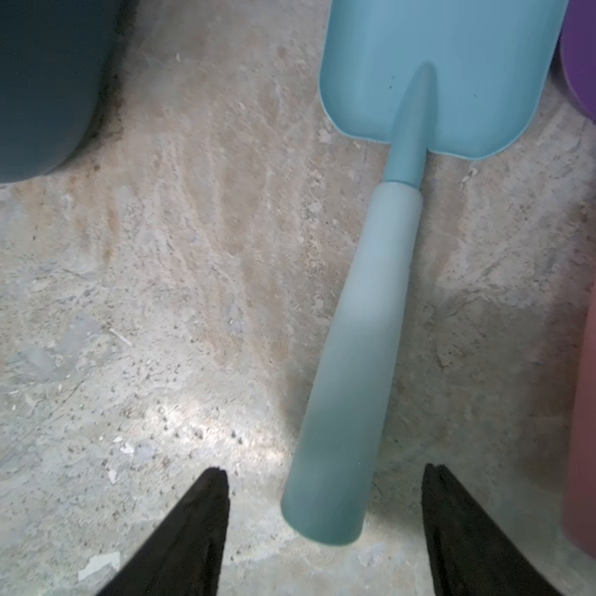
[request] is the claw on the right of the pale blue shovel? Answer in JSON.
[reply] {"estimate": false}
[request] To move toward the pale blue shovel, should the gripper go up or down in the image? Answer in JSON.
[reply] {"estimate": "up"}
